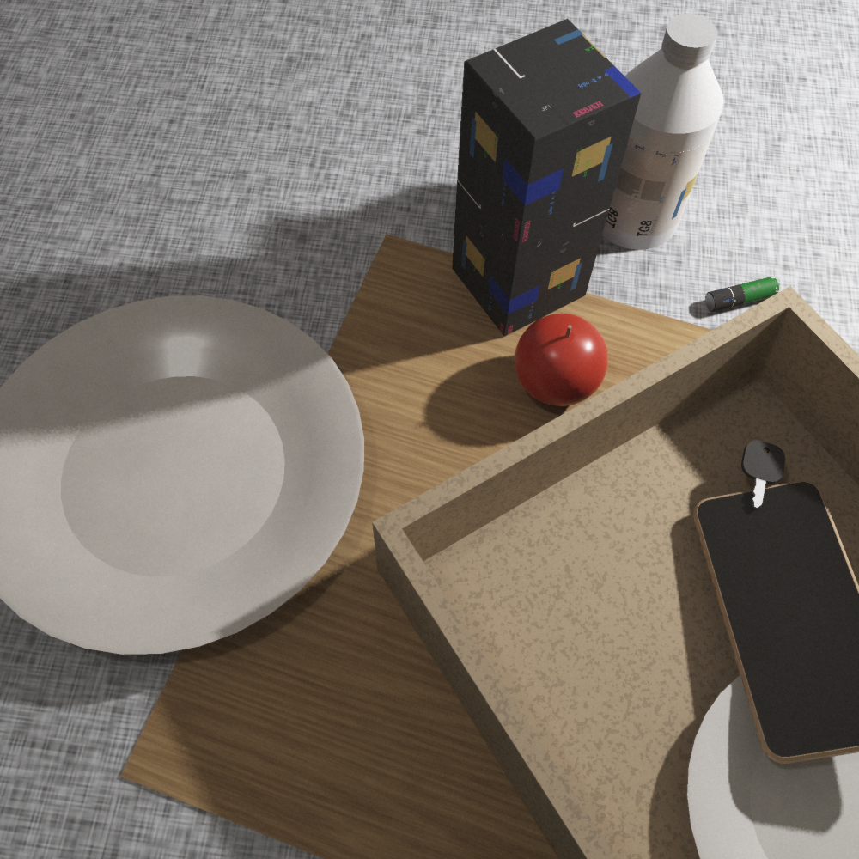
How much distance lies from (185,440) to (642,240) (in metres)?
0.353

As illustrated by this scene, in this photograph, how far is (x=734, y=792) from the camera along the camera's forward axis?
1.608 ft

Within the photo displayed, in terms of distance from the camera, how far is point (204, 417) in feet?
1.971

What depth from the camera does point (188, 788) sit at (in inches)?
19.61

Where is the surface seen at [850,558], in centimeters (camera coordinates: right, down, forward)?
(25.8, 7.9, 56.3)

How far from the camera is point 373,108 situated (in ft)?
2.435

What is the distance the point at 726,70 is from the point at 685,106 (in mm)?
240

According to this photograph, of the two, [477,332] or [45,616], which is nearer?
[45,616]

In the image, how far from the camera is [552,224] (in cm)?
55.3

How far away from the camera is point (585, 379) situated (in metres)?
0.574

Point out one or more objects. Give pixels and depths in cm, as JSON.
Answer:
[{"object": "battery", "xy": [741, 294], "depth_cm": 64.4}, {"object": "key", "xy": [762, 466], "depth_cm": 56.0}]

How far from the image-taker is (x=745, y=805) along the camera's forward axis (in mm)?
490

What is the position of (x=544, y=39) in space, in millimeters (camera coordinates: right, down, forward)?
(64, -217, 512)

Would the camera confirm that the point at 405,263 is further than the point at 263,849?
Yes

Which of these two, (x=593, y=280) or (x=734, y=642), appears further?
(x=593, y=280)

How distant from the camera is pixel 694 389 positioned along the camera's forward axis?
59.0cm

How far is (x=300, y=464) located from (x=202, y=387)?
0.295 feet

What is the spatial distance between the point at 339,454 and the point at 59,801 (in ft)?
0.808
